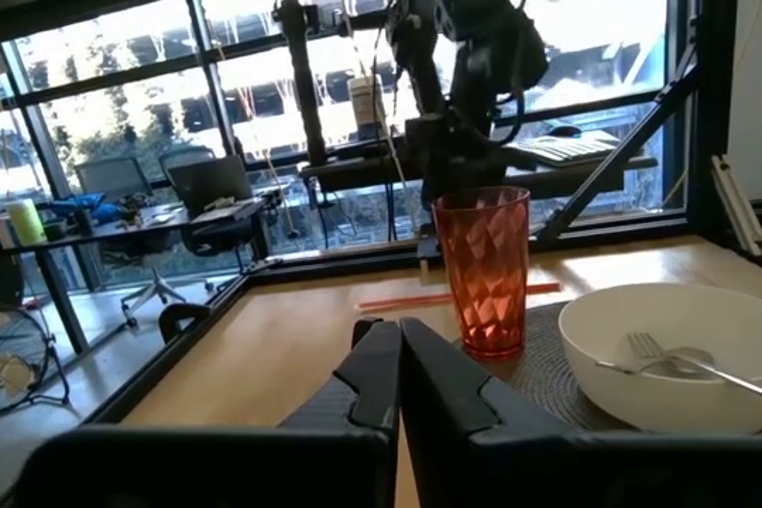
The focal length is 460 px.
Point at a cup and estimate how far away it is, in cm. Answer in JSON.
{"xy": [480, 213], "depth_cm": 40.8}
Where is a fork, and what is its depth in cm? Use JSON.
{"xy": [649, 350], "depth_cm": 40.9}
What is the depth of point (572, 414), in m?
0.363
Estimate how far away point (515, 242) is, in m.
0.424
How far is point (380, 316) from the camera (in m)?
0.624
